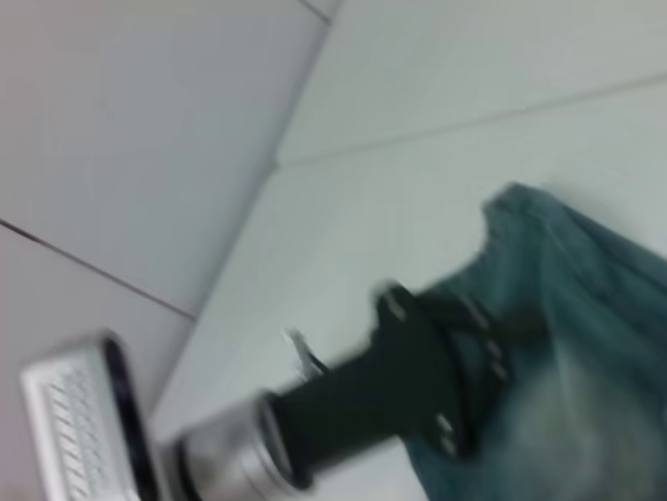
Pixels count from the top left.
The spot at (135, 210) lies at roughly 96.4 centimetres from the camera.
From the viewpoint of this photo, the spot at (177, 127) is 98.7 centimetres away.
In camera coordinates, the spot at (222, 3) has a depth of 100.9 centimetres.
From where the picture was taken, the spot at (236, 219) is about 102.9 centimetres away.
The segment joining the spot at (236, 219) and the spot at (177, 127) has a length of 12.0 centimetres.
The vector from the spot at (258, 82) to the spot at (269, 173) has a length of 10.5 centimetres.
